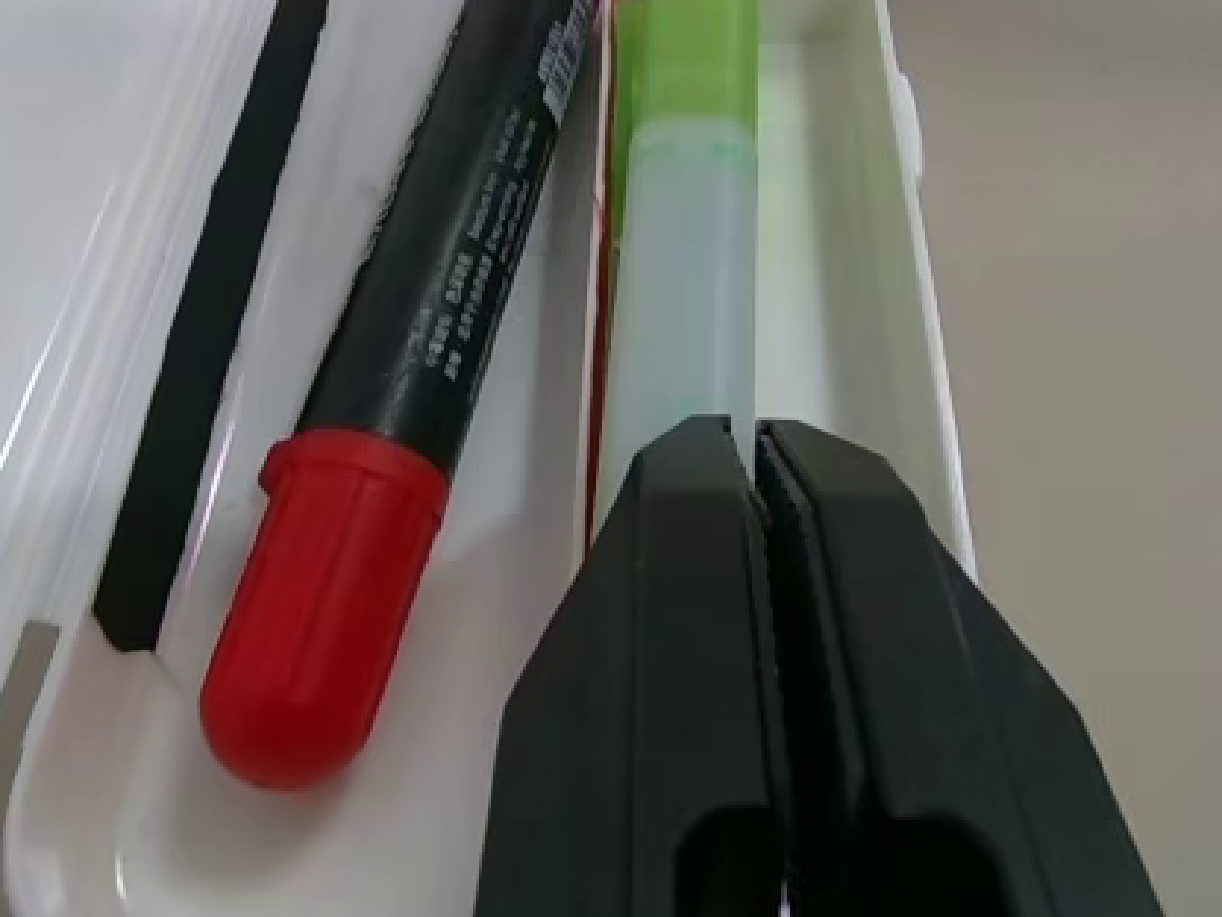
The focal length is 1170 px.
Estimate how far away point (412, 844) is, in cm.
11.0
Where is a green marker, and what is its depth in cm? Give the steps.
Location: (691, 245)
Endpoints: (615, 232), (756, 239)
Span in the image = √((756 − 615)² + (239 − 232)²) = 141 px
True span ≈ 1.7 cm
Distance = focal length × true span / span in the image = 1170 × 1.7 / 141 = 14.1 cm
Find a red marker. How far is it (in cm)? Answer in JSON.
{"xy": [418, 339], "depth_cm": 13.0}
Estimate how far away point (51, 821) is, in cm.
10.4
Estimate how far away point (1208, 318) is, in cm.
15.1
